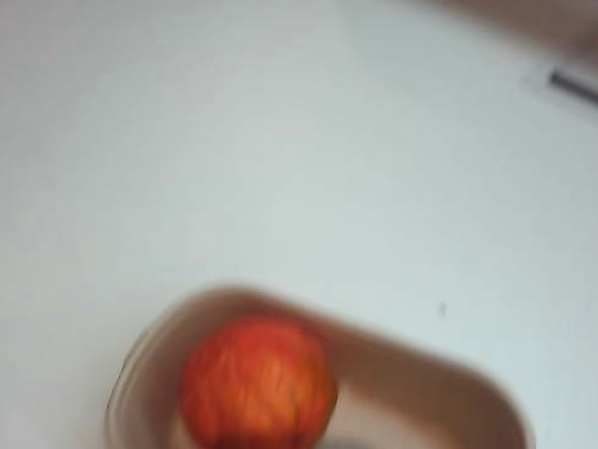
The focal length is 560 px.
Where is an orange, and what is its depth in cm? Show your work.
Location: (258, 393)
Edge pixels: (193, 441), (322, 350)
Span in the image = sqrt((322 - 193)**2 + (441 - 350)**2) = 158 px
True span ~ 7.1 cm
Depth = focal length * true span / span in the image = 560 * 7.1 / 158 = 25.2 cm
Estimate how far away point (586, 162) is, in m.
0.40
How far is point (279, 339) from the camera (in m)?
0.25
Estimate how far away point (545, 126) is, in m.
0.42
